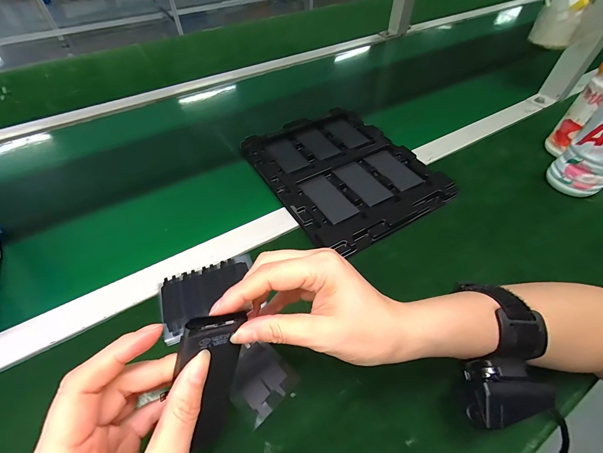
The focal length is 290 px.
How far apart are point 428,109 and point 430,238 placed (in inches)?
45.14

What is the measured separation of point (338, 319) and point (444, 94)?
4.214 ft

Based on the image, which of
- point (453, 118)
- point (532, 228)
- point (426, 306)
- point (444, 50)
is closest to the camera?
point (426, 306)

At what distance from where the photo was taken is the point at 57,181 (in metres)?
0.444

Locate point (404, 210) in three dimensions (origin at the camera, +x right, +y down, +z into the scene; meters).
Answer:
(0.138, -0.022, 0.392)

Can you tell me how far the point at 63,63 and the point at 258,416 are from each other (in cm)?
89.6

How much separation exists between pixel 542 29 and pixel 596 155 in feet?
1.589

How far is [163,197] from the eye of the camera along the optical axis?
0.456 m

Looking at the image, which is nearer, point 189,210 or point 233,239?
point 233,239

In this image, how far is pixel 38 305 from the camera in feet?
1.178

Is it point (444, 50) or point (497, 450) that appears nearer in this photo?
point (497, 450)

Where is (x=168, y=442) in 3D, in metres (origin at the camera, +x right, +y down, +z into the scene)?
(-0.066, 0.107, 0.145)

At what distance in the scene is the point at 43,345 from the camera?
0.295m

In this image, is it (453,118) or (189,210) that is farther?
(453,118)

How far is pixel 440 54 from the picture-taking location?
1111 mm

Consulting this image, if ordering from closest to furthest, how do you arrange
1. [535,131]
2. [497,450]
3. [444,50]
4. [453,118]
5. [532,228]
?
1. [497,450]
2. [532,228]
3. [535,131]
4. [444,50]
5. [453,118]

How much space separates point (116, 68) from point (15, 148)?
0.378m

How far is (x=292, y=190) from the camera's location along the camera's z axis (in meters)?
0.413

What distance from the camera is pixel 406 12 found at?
89.2cm

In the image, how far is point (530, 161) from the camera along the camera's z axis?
0.545m

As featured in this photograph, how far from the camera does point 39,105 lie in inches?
25.03

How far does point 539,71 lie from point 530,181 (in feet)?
1.460

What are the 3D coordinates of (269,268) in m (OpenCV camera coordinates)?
(-0.020, 0.026, 0.184)
